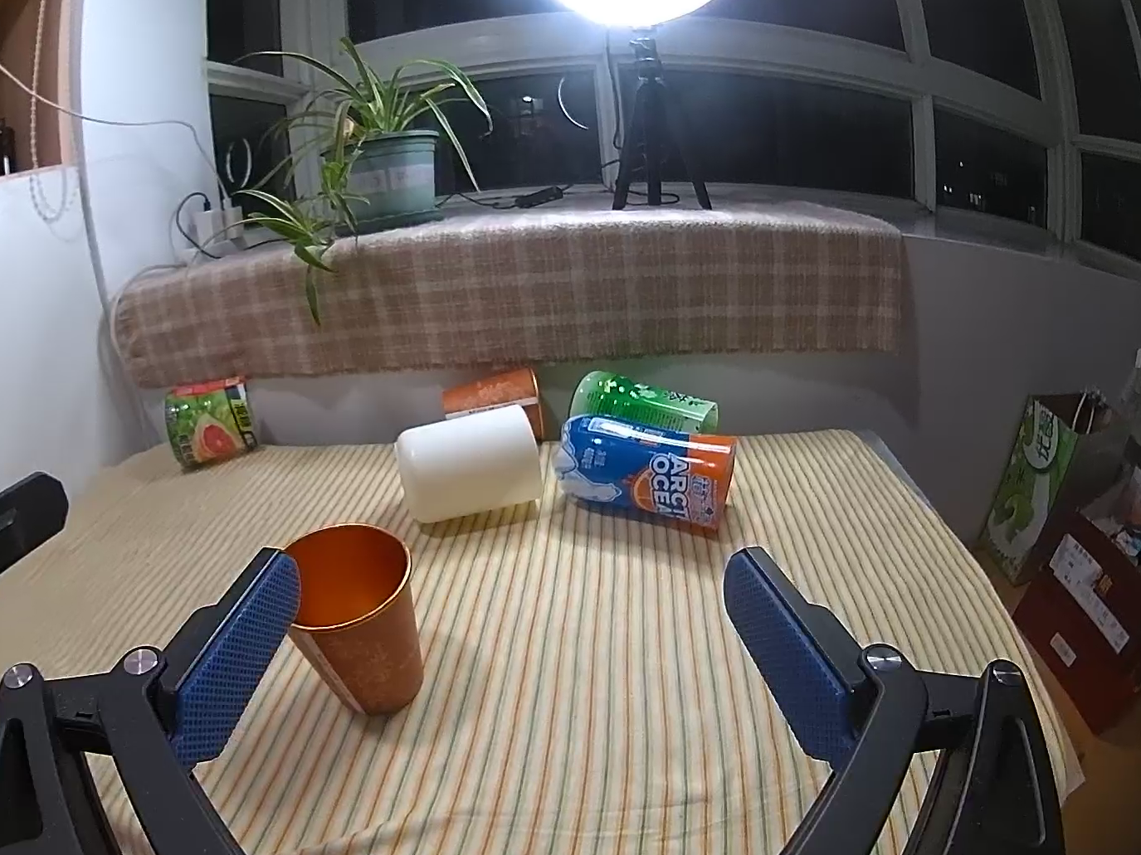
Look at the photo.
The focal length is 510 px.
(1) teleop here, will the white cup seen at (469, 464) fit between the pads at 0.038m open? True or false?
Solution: false
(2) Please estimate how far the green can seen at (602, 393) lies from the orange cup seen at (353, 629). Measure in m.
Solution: 0.288m
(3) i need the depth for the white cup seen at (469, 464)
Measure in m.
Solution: 0.345m
